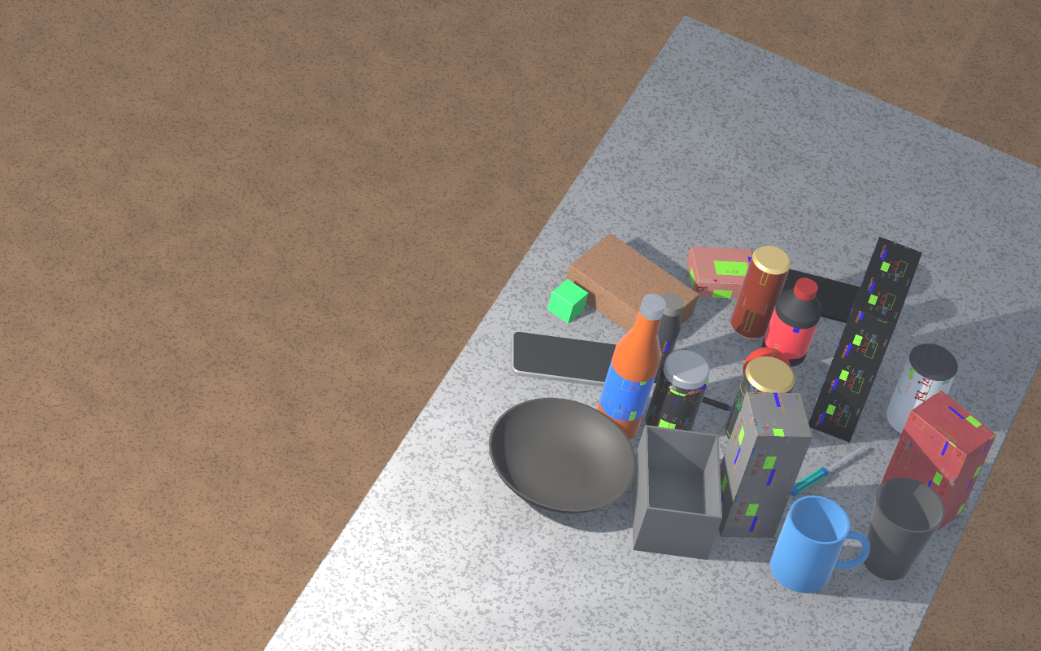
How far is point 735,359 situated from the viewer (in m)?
4.224

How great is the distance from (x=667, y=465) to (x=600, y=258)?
0.348 meters

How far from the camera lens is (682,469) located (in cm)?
405.0

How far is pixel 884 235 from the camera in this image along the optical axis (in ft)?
14.602

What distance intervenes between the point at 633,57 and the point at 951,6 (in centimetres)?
71.1

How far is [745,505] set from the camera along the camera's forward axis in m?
3.956

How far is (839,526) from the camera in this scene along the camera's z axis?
3.947 meters

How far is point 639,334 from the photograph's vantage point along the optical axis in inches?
155.87

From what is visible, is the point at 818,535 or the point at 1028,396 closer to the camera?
the point at 818,535

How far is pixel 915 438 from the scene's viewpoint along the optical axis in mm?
4012

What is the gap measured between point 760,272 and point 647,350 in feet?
0.890

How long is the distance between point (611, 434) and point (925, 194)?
0.751 meters

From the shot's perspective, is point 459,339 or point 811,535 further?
point 459,339

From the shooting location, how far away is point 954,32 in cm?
613.0

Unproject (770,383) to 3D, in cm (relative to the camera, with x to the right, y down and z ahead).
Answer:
(32.1, 7.5, 403.1)

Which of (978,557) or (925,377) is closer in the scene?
(925,377)

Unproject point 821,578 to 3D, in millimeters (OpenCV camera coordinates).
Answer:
(379, 318, 3946)

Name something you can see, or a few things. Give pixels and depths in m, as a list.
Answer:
- cup (901, 526): 4.019 m
- box (942, 451): 3.986 m
